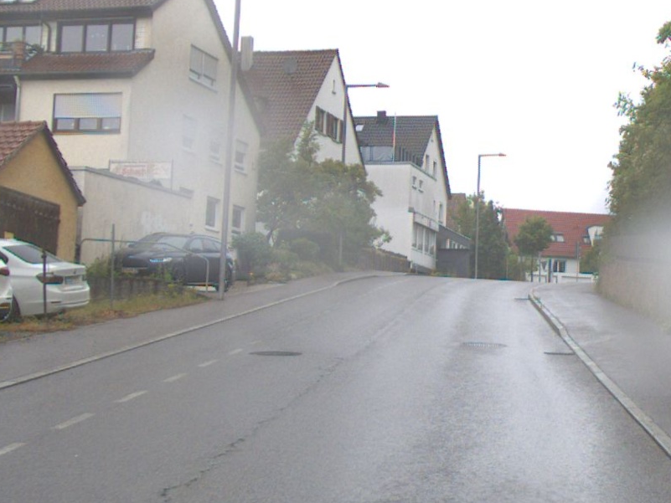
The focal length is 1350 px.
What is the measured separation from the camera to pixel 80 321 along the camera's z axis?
24.8 m

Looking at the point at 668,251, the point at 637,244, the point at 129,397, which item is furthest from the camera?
the point at 637,244

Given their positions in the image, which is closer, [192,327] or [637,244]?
[192,327]

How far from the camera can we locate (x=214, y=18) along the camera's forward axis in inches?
2173

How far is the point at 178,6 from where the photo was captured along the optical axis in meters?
52.3

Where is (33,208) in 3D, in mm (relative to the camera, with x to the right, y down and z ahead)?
(-6940, -951, 32616)

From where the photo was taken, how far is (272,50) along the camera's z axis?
2951 inches

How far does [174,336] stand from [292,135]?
37.6m

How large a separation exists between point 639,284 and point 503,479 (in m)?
26.2

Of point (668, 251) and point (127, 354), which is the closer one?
point (127, 354)

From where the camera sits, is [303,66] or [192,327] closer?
[192,327]

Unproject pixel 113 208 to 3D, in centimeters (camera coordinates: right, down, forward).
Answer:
(-579, -108, 3675)

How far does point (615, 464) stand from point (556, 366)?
8.69 m

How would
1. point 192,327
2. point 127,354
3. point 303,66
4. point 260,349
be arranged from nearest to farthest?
point 127,354 → point 260,349 → point 192,327 → point 303,66

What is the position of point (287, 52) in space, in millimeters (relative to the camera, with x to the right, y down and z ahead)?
(-2551, -10390, 74837)

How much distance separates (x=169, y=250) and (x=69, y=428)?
23.6m

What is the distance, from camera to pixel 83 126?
50.0 metres

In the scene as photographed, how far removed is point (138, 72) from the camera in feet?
163

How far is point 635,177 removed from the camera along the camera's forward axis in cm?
3974

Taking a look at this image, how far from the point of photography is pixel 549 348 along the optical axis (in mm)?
21691

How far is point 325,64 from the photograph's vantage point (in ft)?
241

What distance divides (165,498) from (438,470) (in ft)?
6.73

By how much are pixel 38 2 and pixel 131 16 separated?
4.22 meters
